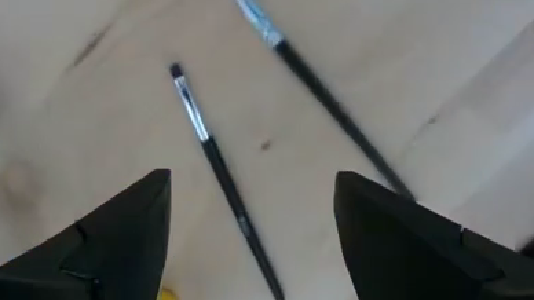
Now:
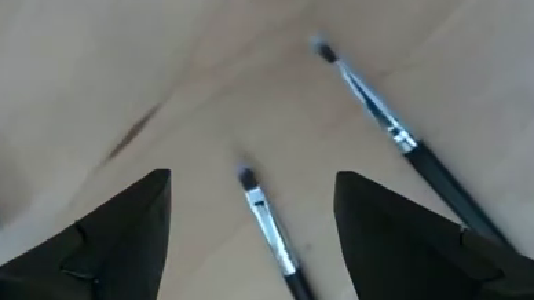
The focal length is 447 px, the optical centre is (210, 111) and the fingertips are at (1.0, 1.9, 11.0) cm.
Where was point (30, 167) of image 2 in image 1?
[12, 73]
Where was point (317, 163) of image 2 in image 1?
[221, 59]
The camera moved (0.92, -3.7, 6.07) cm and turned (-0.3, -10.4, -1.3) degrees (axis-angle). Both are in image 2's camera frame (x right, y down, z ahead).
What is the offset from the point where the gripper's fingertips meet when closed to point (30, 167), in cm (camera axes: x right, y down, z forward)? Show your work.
In image 1: (12, 73)
Lens distortion: small
Without the rotation = (12, 73) rotated by (0.3, 10.4, 1.3) degrees = (104, 70)
Disparity in y = 70 - 167 = -97 px
Pixels from centre = 70 - 111 = -41 px
Depth = (focal length * move down - pixels from centre * move ahead) / disparity = (447 * (-3.7) - (-41) * 6.07) / (-97) = (-1653.9 - (-248.87)) / (-97) = -1405.03 / (-97) = 14.5 cm
Right of the camera = (x - centre x) * depth / focal length = (30 - 210) * 14.5 / 447 = -5.8 cm
Down from the camera = (y - centre y) * depth / focal length = (167 - 111) * 14.5 / 447 = 1.8 cm
From the fingertips = (right, down, depth) - fingertips = (-5.8, 1.8, 14.5) - (1.0, 1.9, 11.0) = (-6.8, -0.1, 3.5) cm
Between the fingers? no
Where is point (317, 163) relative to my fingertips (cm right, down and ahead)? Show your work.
In image 1: (221, 59)
Lens distortion: small
Without the rotation = (221, 59) rotated by (0.3, 10.4, 1.3) degrees = (305, 57)
Disparity in y = 57 - 163 = -106 px
Pixels from centre = 57 - 111 = -54 px
Depth = (focal length * move down - pixels from centre * move ahead) / disparity = (447 * (-3.7) - (-54) * 6.07) / (-106) = (-1653.9 - (-327.78)) / (-106) = -1326.12 / (-106) = 12.5 cm
Right of the camera = (x - centre x) * depth / focal length = (317 - 210) * 12.5 / 447 = 3.0 cm
Down from the camera = (y - centre y) * depth / focal length = (163 - 111) * 12.5 / 447 = 1.5 cm
From the fingertips = (right, down, depth) - fingertips = (3.0, 1.5, 12.5) - (1.0, 1.9, 11.0) = (2.0, -0.4, 1.5) cm
Between the fingers? no
